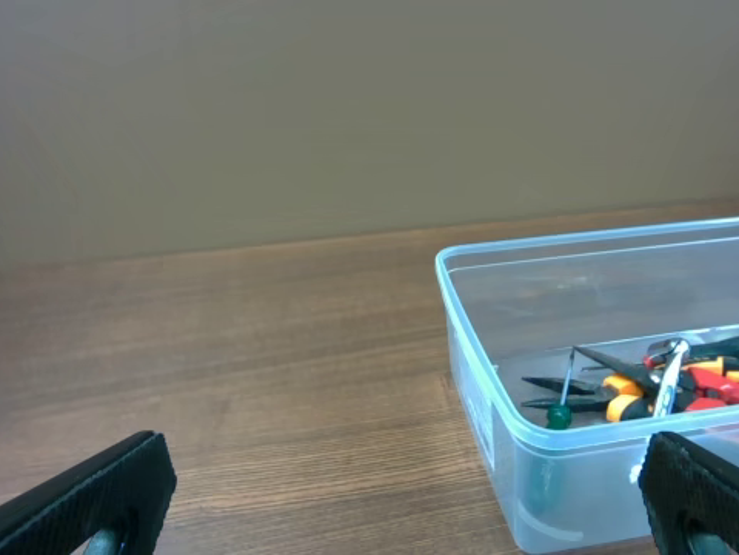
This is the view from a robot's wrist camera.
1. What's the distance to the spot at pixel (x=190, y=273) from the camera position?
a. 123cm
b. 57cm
b
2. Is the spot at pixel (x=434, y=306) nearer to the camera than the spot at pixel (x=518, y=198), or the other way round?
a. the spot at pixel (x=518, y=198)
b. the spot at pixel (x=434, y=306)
b
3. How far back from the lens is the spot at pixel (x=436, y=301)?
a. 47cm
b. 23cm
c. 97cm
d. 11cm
a
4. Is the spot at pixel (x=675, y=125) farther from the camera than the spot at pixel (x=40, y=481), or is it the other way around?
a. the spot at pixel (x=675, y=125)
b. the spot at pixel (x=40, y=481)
a
